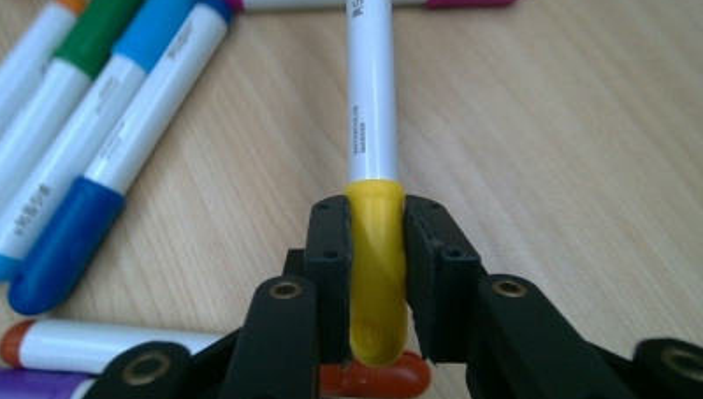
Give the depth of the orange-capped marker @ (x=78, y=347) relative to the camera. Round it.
12 centimetres
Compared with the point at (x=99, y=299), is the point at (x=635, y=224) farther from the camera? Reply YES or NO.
YES
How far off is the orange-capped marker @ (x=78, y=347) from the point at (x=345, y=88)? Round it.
13 centimetres
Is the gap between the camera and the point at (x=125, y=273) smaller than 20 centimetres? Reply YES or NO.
YES
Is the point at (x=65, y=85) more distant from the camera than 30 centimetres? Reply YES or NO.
NO
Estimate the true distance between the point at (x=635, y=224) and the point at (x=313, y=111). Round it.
14 centimetres
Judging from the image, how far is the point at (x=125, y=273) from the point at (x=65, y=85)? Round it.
7 centimetres
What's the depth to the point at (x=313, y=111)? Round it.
16 centimetres
